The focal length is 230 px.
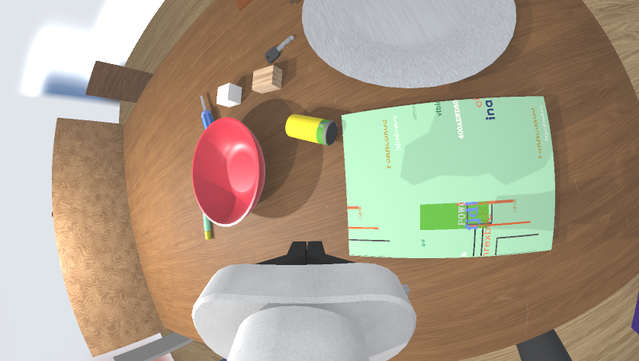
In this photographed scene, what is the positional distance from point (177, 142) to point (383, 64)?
1.312 ft

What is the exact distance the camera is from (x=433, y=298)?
0.194 m

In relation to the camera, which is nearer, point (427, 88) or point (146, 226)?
point (427, 88)

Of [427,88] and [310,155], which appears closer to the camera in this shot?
[427,88]

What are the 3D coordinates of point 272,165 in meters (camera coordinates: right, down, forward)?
(-0.058, -0.018, 0.281)

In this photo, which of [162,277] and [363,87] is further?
[162,277]

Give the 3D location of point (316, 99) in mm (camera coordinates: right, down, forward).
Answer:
(-4, -93, 252)

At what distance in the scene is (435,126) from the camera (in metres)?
0.182

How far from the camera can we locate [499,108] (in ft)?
0.501

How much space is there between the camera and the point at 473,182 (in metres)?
0.168

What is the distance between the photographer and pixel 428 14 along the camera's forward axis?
0.184 metres

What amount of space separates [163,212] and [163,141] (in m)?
0.159

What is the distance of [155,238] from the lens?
18.47 inches

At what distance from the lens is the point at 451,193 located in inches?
6.96

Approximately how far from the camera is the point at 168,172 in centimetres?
41.5

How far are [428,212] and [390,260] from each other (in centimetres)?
6.6

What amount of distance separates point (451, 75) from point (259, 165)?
21.0 cm
